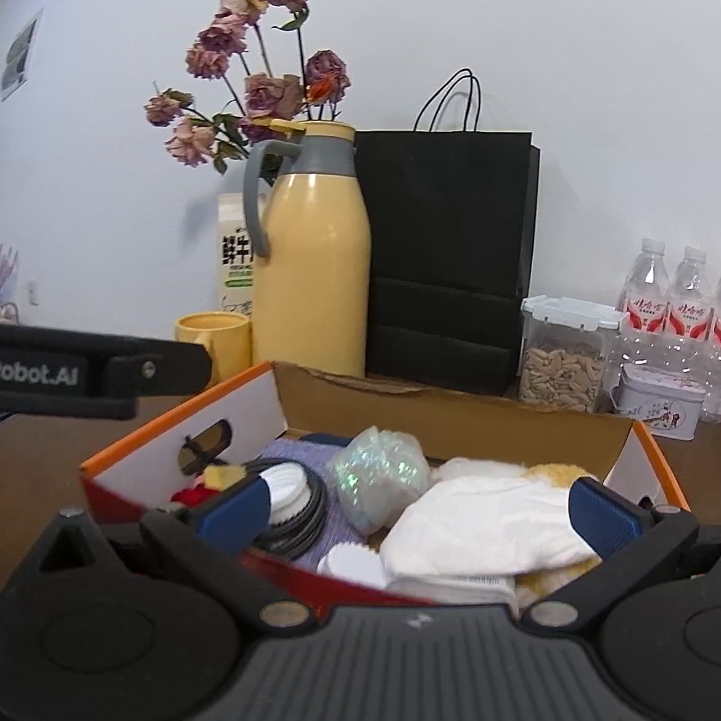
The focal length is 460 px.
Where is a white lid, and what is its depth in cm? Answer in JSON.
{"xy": [565, 311], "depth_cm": 48.8}
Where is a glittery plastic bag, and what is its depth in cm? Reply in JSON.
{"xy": [380, 472], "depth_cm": 24.9}
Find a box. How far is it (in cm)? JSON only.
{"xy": [271, 400], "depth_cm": 39.5}
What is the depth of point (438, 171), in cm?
53.1
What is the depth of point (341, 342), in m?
0.510
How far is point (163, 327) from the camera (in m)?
0.919
